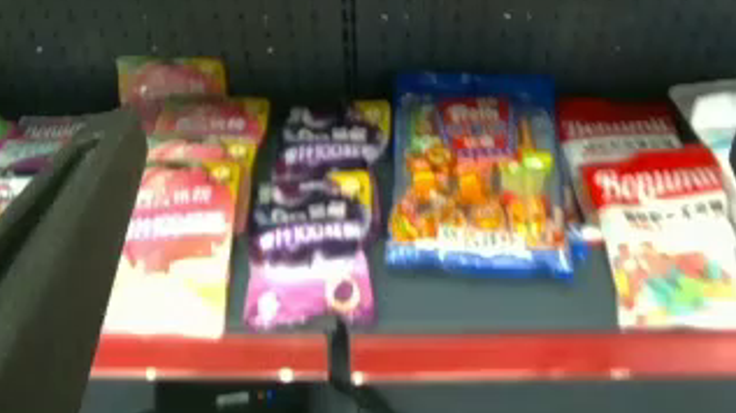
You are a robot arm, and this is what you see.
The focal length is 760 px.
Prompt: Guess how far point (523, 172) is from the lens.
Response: About 692 mm.

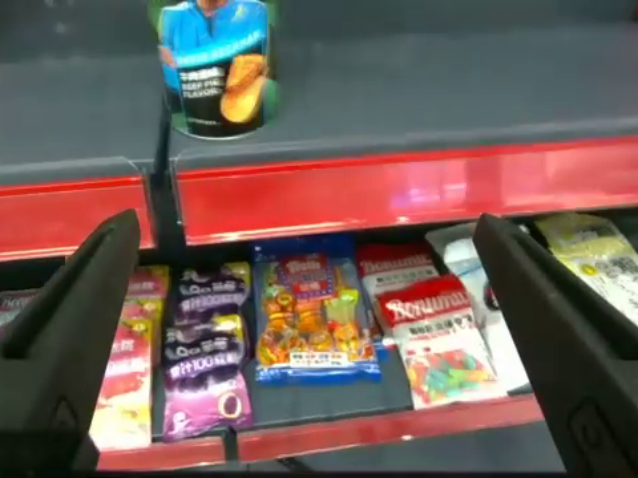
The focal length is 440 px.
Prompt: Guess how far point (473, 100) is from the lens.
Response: About 274 mm.

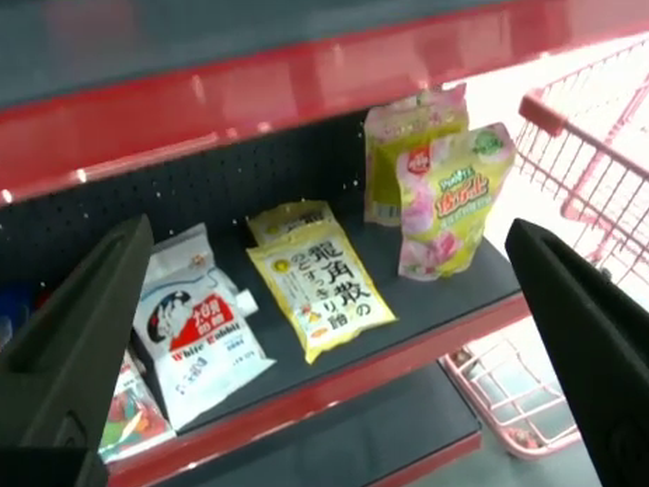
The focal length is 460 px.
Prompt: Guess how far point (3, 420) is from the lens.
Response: About 64 mm.

